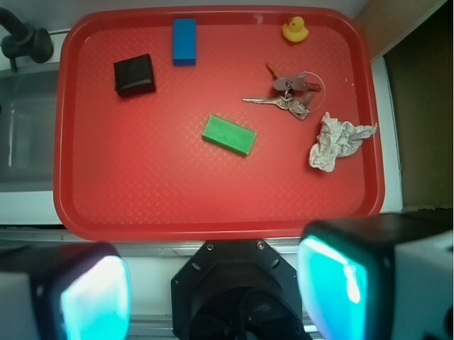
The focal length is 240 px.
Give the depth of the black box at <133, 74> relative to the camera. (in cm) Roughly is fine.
Approximately 28 cm.
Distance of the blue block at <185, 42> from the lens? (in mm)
Approximately 296 mm.
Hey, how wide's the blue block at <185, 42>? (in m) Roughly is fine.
Approximately 0.03 m.
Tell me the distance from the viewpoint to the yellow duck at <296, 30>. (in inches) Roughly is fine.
Approximately 12 in.
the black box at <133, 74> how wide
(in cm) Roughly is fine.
Approximately 5 cm.
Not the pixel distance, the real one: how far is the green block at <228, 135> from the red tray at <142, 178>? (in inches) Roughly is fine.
Approximately 5 in.
